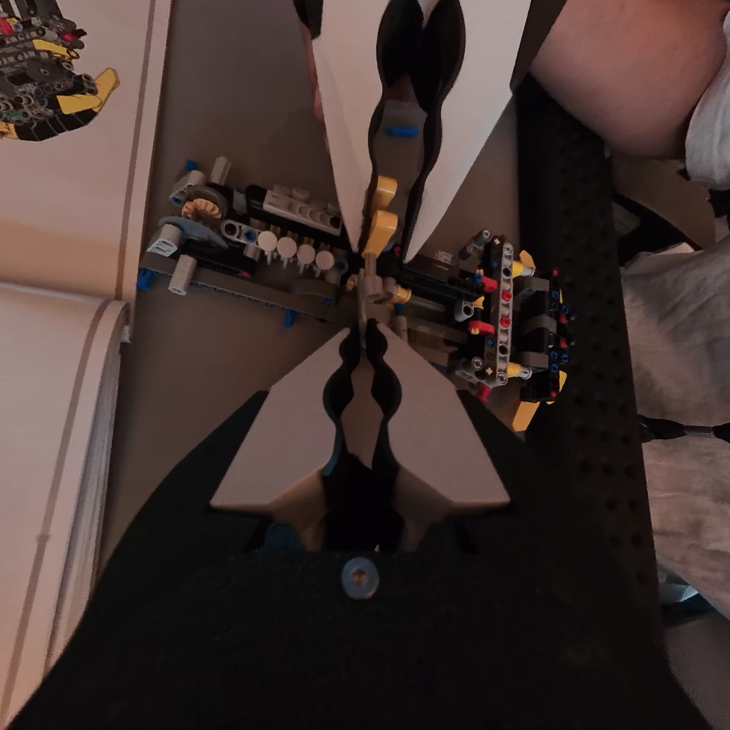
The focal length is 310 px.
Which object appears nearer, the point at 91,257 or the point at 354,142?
the point at 354,142

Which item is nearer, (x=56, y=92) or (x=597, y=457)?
(x=56, y=92)

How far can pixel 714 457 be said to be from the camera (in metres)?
0.233

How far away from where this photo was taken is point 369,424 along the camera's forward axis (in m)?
0.170

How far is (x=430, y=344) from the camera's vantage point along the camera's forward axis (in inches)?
6.93

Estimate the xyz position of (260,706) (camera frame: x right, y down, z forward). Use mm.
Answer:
(-13, 42, 38)

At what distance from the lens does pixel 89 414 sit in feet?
0.365

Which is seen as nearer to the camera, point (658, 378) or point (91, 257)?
point (91, 257)

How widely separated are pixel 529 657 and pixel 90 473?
145 millimetres

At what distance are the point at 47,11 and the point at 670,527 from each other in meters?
0.509

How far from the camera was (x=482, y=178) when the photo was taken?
246mm

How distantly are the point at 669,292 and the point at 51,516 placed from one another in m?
0.451

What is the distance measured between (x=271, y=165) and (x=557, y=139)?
24.5 cm

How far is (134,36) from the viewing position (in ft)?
0.516

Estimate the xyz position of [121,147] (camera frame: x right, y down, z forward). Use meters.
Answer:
(-0.115, -0.102, 0.144)

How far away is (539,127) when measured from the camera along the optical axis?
26.4cm

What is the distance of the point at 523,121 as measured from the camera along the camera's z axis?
0.276 meters
